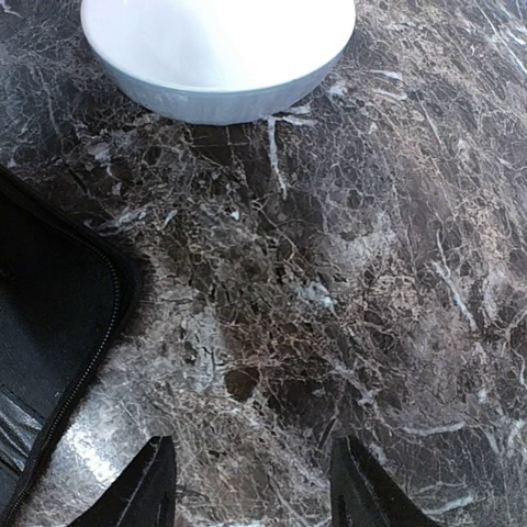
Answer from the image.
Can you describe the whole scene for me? A dark brown and grey marbled surface with pale veins fills most of the view. A bowl with a white inside and a pale bluish outside is partly visible at the top, and part of a black zippered case lies on the left. Two black gripper fingers poke in from the bottom edge, with nothing held between them.
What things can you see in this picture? There is a bowl, a black zippered case and the tips of two black gripper fingers, all over a marbled surface.
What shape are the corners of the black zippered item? The corner that can be seen is rounded.
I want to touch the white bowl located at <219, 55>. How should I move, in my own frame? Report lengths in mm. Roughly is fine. Shift 13 mm left, 103 mm up and 80 mm forward.
